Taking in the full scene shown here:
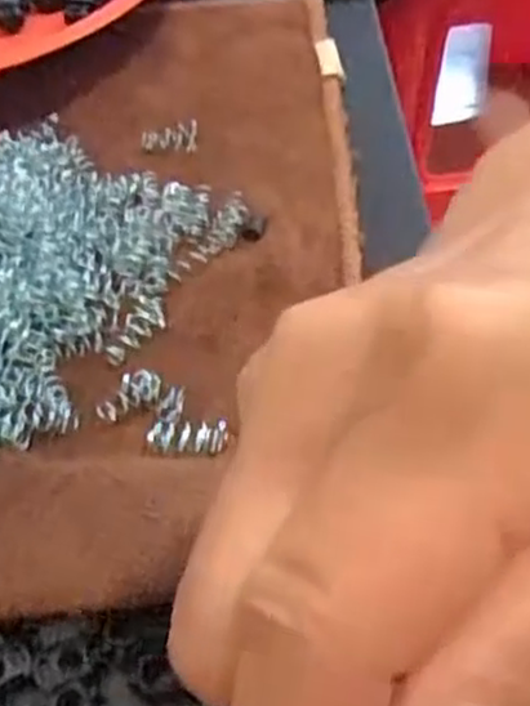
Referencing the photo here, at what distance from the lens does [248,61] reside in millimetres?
334

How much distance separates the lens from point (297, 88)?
32.1 cm

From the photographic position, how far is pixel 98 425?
24.2 cm

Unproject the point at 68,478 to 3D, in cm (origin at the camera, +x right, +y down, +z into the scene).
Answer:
(-5.0, 3.2, 22.8)

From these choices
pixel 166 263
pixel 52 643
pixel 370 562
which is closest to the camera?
pixel 370 562

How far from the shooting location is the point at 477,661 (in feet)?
0.39

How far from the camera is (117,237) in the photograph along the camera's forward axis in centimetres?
27.6

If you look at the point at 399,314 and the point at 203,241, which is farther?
the point at 203,241

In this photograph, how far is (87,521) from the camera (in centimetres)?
21.8

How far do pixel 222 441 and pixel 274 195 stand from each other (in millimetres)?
90

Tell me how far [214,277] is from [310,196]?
43 mm

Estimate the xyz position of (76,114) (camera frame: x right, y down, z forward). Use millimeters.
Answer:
(-66, -83, 313)

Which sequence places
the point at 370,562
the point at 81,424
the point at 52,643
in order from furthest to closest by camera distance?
the point at 81,424
the point at 52,643
the point at 370,562

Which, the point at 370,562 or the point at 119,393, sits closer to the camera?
the point at 370,562

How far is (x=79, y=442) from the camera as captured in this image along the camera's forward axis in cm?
23.8

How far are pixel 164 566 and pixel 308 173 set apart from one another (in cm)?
14.4

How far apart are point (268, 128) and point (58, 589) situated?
177mm

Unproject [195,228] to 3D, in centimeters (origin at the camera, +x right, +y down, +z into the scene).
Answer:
(-2.2, -3.8, 27.9)

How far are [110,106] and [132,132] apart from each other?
15 mm

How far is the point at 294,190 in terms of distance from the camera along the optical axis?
29.0 cm

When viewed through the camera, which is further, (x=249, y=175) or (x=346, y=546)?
(x=249, y=175)

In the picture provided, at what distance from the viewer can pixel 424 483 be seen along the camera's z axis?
116mm
